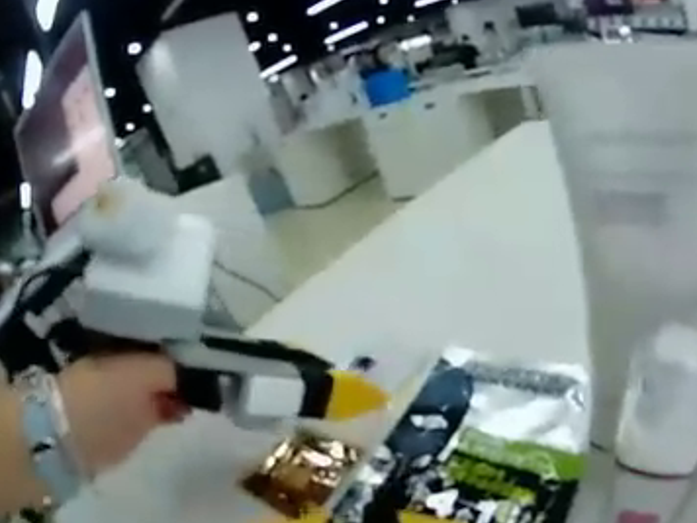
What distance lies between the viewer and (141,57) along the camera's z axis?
3.798 metres

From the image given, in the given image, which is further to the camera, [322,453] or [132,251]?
[322,453]

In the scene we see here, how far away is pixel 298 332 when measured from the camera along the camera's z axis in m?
0.392

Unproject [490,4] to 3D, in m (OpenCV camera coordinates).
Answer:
(1.560, -3.084, 3.913)

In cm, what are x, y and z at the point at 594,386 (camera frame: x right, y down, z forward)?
(9.6, 4.5, 13.3)

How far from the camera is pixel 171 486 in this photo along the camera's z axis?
10.10 inches

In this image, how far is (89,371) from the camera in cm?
17.6

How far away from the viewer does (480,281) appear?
35.6 cm

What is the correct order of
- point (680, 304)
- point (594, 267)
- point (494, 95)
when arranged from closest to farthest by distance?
point (680, 304)
point (594, 267)
point (494, 95)

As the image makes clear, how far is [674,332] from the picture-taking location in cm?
7.9

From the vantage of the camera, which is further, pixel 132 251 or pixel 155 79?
pixel 155 79

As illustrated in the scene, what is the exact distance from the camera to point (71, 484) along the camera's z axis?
6.33 inches

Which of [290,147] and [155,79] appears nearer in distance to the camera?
[290,147]

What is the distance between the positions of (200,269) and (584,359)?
0.768ft

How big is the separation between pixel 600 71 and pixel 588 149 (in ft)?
0.077

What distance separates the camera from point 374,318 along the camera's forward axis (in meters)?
0.362

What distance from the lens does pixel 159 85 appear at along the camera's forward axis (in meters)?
3.895

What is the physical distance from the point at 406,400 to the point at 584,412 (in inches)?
4.58

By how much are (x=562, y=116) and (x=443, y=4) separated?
17.151 ft

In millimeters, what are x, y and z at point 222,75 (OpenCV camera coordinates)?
(-1357, -2072, 4012)

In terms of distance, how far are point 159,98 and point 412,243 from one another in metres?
4.512

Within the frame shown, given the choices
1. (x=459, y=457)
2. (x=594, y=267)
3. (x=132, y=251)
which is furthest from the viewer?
(x=459, y=457)

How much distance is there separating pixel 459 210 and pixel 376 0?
517.4 centimetres
